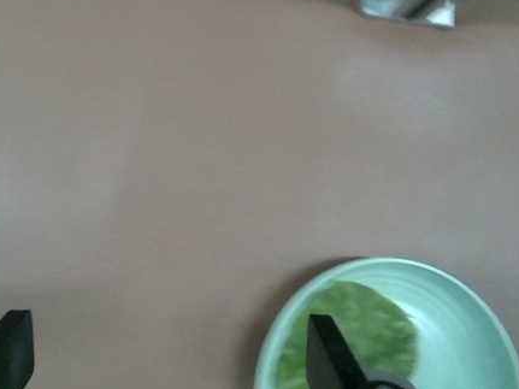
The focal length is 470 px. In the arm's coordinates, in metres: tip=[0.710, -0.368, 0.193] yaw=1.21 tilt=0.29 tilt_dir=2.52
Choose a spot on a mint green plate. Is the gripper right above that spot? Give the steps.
Mint green plate: pixel (467, 355)
Going straight down, the gripper lands at: (168, 291)
Offset right in the picture ≈ 0.227 m
Offset up in the picture ≈ -0.053 m
Picture right, in the arm's axes = (cos(yaw), sin(yaw)) = (cos(1.21), sin(1.21)) = (0.353, 0.936)
Picture up, in the arm's axes = (-sin(yaw), cos(yaw)) = (-0.936, 0.353)
Move = offset right · picture right + offset up · picture up = 0.227 · (0.353, 0.936) + (-0.053) · (-0.936, 0.353) = (0.130, 0.194) m
Target = tip + move = (0.710, -0.368) + (0.130, 0.194) = (0.840, -0.174) m
Distance to move = √(0.130² + 0.194²) = 0.234 m
Lined up (within 0.02 m)? 0.234 ≥ 0.02, so no
